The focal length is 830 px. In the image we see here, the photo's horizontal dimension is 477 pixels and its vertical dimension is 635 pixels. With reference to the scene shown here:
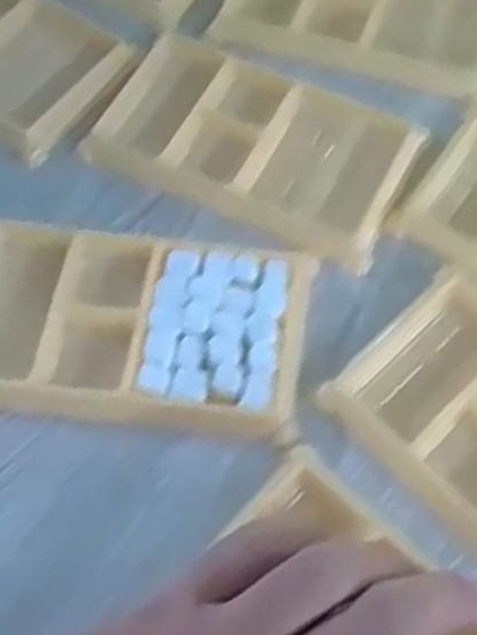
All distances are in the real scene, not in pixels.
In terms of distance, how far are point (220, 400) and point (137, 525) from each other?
5.1 cm

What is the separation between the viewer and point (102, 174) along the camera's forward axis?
0.356m

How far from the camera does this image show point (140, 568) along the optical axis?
290mm

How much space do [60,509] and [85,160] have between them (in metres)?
0.148

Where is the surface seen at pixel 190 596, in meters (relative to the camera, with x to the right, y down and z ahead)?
(-0.014, 0.081, 0.249)

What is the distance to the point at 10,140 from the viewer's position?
1.182 feet

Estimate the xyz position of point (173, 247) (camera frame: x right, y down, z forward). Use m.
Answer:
(-0.026, -0.028, 0.329)

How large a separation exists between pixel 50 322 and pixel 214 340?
62 millimetres

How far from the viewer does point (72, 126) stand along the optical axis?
0.360 m

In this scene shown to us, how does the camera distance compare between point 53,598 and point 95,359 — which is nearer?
point 53,598

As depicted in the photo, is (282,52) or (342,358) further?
(282,52)

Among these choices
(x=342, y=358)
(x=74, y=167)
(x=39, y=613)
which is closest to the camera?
(x=39, y=613)

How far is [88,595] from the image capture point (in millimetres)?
288

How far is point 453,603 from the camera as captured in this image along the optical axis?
0.808ft

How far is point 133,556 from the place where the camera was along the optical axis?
291 mm

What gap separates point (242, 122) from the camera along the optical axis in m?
0.361

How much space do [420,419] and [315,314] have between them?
2.23 inches

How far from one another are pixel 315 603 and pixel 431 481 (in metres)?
0.079

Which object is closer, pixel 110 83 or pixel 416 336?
pixel 416 336

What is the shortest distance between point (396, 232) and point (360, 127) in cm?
5.5

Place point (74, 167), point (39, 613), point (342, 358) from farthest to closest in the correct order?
point (74, 167)
point (342, 358)
point (39, 613)

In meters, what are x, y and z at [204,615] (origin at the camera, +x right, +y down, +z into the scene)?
(-0.009, 0.085, 0.245)

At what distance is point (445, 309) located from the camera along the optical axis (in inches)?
12.61
